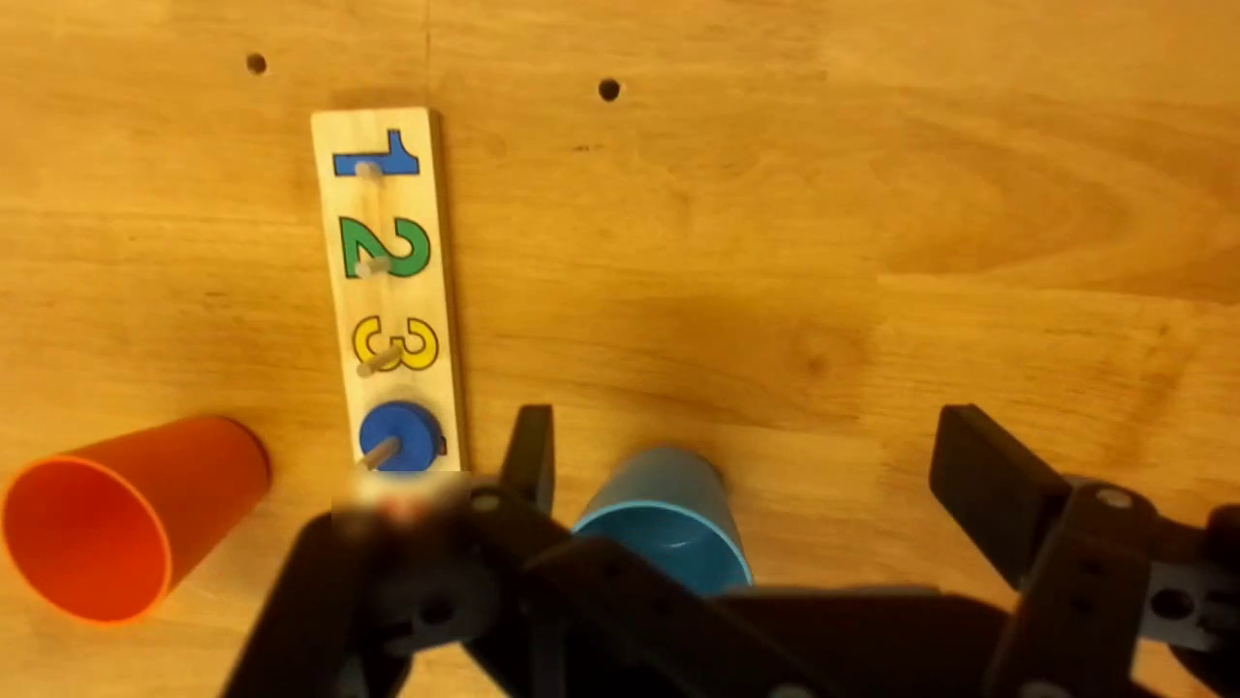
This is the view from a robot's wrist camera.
larger camera distance the wooden peg board at (387, 290) or the blue cup at (667, 504): wooden peg board
length estimate for the wooden peg board at (387, 290) (inches): 6.6
the wooden peg board at (387, 290) measured width (inches): 2.2
distance the wooden peg board at (387, 290) to the blue cup at (667, 504) (inches): 6.5
